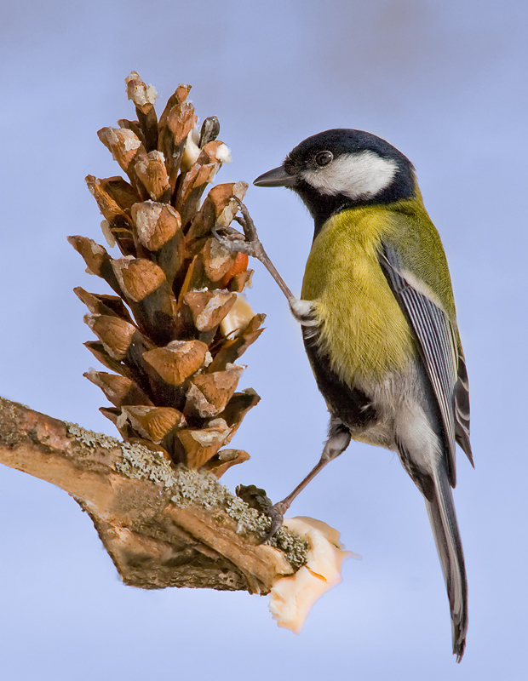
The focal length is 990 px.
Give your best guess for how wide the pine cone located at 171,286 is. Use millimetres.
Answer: 38 millimetres.
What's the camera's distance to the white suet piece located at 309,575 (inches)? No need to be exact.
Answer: 9 inches.
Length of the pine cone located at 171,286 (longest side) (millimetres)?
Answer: 86 millimetres.
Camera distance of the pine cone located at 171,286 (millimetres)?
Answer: 213 millimetres.
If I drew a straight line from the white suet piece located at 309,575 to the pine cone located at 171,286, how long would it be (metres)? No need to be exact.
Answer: 0.07 metres.
